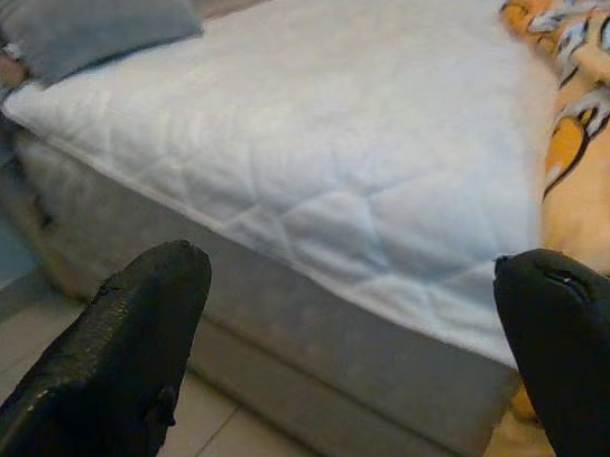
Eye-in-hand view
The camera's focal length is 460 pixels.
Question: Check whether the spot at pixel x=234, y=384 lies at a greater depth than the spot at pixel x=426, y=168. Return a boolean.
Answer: True

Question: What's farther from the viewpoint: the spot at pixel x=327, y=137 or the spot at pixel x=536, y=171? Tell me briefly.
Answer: Looks like the spot at pixel x=327, y=137.

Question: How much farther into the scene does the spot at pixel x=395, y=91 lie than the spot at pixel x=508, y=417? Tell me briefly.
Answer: About 25.2 cm further away.

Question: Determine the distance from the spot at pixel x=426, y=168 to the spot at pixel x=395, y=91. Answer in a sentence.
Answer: My estimate is 21.2 cm.

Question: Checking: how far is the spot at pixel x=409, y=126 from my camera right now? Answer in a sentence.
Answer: It's about 54.0 cm away.

